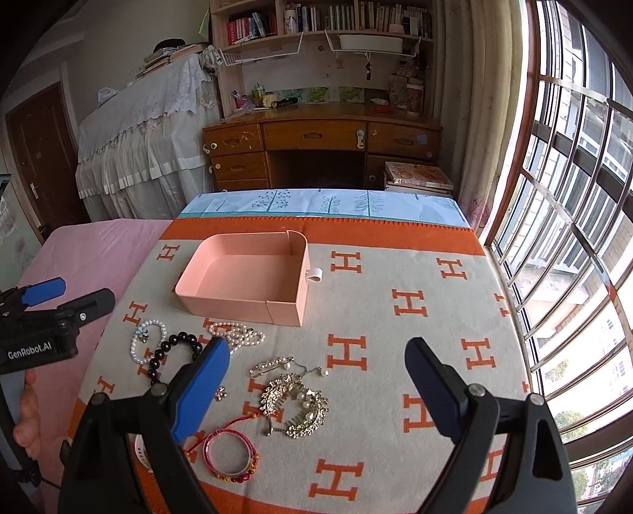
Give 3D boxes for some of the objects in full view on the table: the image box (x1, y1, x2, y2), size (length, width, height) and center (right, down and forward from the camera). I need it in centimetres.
1. pink storage box: [175, 231, 322, 327], [20.0, 14.1, 4.8], [-9.7, 2.3, 33.3] cm

